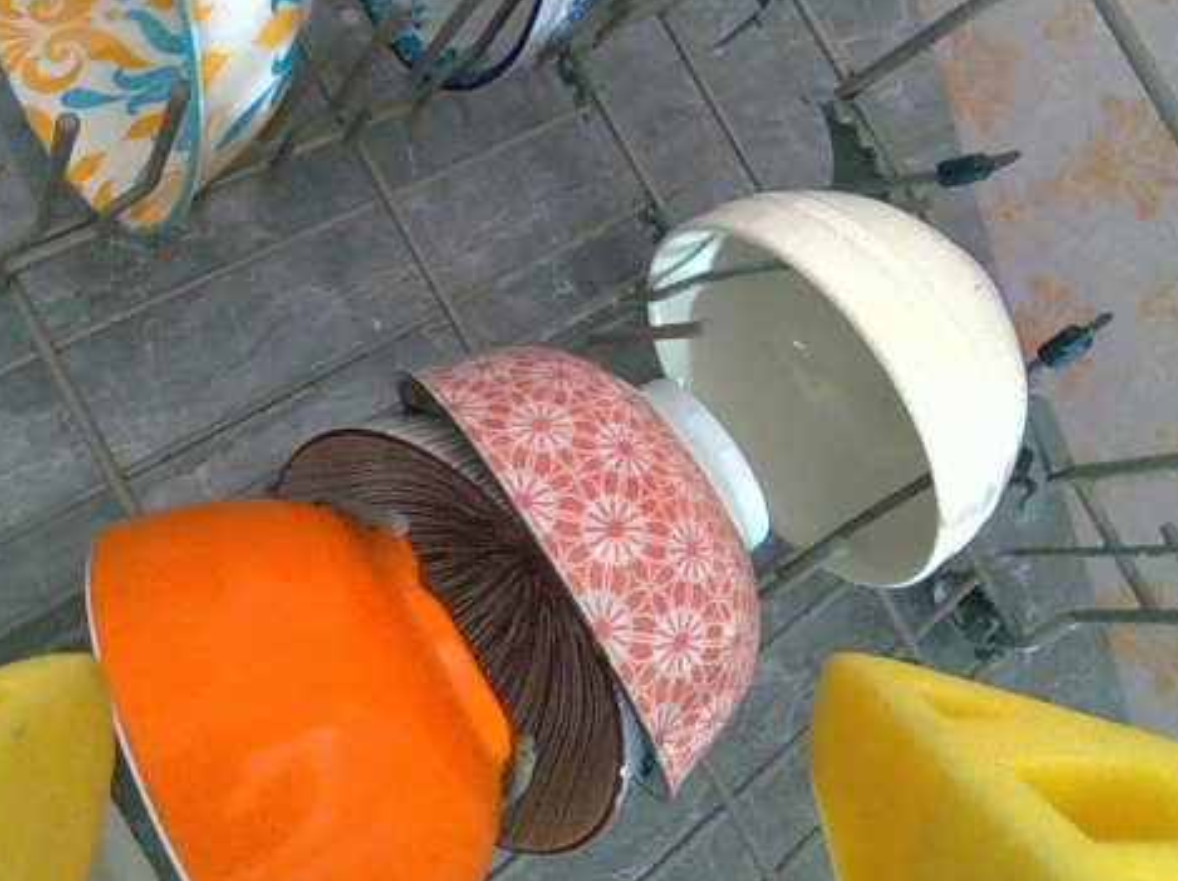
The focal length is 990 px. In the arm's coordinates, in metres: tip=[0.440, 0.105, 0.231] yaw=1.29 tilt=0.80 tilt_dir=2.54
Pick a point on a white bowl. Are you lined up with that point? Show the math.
White bowl: pixel (930, 397)
Spot straight below the gripper: (308, 670)
Offset right in the picture ≈ 0.137 m
Offset up in the picture ≈ 0.057 m
Picture right, in the arm's axes = (cos(yaw), sin(yaw)) = (cos(1.29), sin(1.29)) = (0.277, 0.961)
Picture up, in the arm's axes = (-sin(yaw), cos(yaw)) = (-0.961, 0.277)
Move = offset right * picture right + offset up * picture up = 0.137 * (0.277, 0.961) + 0.057 * (-0.961, 0.277) = (-0.017, 0.147) m
Target = tip + move = (0.440, 0.105) + (-0.017, 0.147) = (0.423, 0.252) m
Distance to move = sqrt((-0.017)^2 + 0.147^2) = 0.148 m
Lined up (within 0.02 m)? 0.148 >= 0.02, so no
